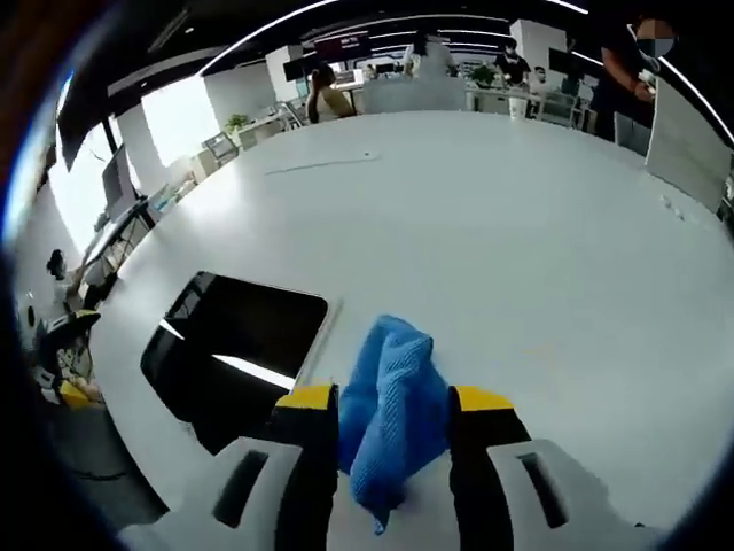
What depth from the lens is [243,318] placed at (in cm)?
19.5

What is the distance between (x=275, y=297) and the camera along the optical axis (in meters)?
0.206

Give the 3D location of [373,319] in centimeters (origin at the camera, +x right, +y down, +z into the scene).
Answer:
(-0.5, 3.1, 18.3)

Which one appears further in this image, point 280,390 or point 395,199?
point 395,199

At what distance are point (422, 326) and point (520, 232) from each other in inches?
6.30

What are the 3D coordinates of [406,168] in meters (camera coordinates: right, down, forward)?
(0.045, -0.188, 0.377)

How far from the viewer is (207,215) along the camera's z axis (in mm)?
410

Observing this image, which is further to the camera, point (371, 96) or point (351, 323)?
point (371, 96)

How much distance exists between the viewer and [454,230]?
24.4cm

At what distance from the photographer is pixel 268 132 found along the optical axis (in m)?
3.331

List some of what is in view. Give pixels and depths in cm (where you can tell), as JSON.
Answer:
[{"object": "big white table", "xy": [515, 231], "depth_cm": 23.2}, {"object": "mirror", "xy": [235, 344]}, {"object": "bunched cloth", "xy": [389, 413], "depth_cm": 10.4}]

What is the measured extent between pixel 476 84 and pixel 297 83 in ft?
10.670

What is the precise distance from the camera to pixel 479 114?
28.98 inches

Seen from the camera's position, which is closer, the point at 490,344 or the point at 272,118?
the point at 490,344

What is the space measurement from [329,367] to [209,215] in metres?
0.452

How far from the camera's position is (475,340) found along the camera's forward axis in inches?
6.25

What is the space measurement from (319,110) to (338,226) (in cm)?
185.7

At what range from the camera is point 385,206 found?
29.5cm
